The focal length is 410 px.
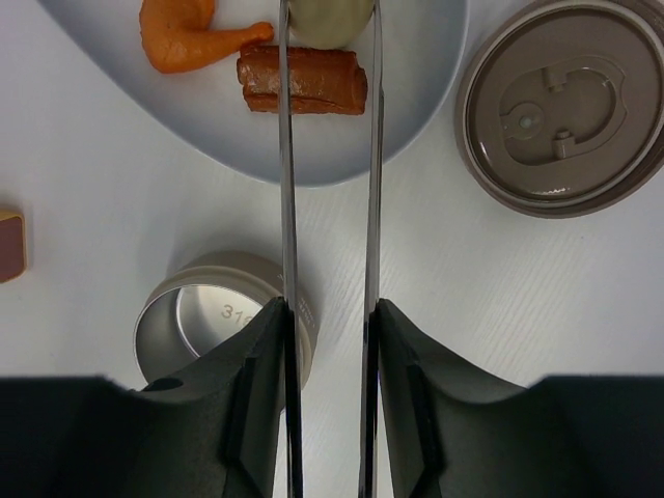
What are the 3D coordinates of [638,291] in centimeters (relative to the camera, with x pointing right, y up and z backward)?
(19.4, -2.4, -25.8)

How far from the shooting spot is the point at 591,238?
25.1cm

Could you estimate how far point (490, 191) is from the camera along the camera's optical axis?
9.54 inches

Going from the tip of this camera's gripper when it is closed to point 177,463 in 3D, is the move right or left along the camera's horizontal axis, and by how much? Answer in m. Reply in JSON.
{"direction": "left", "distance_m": 0.019}

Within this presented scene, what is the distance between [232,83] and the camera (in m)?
0.237

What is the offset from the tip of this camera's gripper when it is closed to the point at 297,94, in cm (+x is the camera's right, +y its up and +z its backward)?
(-1.9, 10.5, -7.0)

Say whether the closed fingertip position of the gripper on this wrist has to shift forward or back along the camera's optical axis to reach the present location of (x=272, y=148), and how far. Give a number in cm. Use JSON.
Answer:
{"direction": "forward", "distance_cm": 9.0}

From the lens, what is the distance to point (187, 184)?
0.272 metres

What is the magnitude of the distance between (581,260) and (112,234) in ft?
1.053

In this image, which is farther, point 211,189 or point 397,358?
point 211,189

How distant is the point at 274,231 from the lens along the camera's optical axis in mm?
276

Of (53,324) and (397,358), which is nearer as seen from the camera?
(397,358)

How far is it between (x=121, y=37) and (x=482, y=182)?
22.5cm

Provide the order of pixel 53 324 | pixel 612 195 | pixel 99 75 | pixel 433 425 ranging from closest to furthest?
pixel 433 425
pixel 612 195
pixel 99 75
pixel 53 324

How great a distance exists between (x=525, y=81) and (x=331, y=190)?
12.7 cm

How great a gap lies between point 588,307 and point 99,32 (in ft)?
1.119

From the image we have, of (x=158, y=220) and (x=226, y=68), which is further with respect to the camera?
(x=158, y=220)

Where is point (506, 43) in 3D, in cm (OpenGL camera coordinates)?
(9.2, 11.3, -21.6)

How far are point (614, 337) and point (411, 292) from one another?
140mm

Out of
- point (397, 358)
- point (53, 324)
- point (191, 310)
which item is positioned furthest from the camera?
point (53, 324)

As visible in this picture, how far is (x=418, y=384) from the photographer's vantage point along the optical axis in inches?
2.97

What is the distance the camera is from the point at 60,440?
31 millimetres

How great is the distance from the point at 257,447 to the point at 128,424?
2.12 inches

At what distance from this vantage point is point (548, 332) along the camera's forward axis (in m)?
0.276

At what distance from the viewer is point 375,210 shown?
0.259 metres

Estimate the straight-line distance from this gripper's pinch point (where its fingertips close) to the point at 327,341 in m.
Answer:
0.158

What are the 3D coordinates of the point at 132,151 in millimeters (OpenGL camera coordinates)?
(-136, 68, -269)
